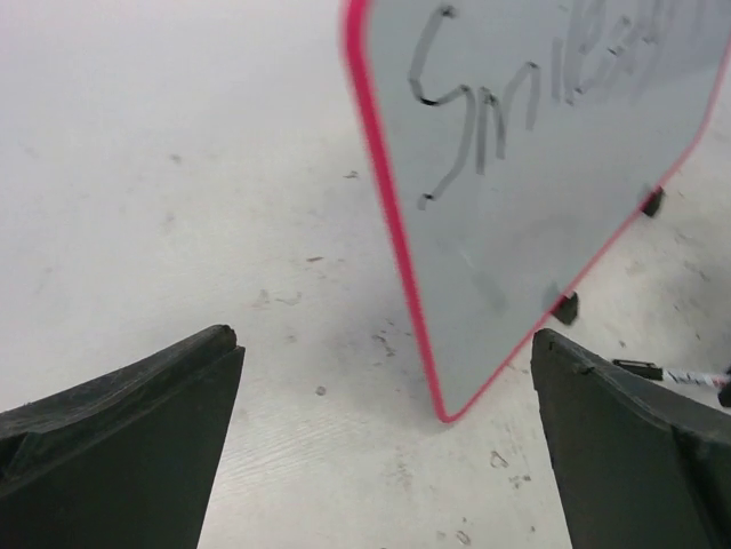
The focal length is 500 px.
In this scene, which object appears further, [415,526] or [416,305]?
[415,526]

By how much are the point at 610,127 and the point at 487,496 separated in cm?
27.1

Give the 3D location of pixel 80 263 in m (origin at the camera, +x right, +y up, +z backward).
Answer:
(-0.221, 0.008, -0.399)

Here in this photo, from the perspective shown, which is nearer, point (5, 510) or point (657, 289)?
point (5, 510)

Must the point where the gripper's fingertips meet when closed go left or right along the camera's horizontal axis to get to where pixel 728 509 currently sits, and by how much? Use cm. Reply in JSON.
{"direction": "right", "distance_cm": 3.7}

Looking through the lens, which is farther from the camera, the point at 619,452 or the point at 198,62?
the point at 198,62

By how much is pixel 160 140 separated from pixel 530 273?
0.341 meters

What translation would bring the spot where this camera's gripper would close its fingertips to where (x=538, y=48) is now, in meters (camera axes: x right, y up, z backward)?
(0.074, 0.121, -0.071)

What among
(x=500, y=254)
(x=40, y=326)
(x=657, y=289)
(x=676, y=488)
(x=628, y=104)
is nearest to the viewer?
(x=676, y=488)

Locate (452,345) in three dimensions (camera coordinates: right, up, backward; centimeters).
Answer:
(5.3, -4.3, -29.7)

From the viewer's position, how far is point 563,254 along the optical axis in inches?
14.28

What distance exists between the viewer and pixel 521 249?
1.001 feet

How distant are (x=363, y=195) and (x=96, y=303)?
9.11 inches

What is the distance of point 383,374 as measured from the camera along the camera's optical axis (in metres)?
0.382

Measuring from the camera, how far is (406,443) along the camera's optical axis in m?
0.362

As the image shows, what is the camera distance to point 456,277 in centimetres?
26.3

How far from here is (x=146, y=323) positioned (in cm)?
38.3

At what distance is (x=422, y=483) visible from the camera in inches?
13.84

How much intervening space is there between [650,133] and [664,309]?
0.160 metres

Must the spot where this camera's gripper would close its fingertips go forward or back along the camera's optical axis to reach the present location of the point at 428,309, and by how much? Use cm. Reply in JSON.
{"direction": "forward", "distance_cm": 10.7}

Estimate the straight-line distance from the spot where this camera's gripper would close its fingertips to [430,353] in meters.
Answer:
0.136

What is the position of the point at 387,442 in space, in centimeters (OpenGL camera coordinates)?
(1.7, -12.3, -36.2)

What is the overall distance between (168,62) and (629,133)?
42.2 centimetres

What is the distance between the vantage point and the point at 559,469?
11.9 cm

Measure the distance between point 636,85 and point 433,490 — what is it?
31.3 cm

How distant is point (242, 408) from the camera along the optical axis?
14.31 inches

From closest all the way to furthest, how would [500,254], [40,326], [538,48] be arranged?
[538,48], [500,254], [40,326]
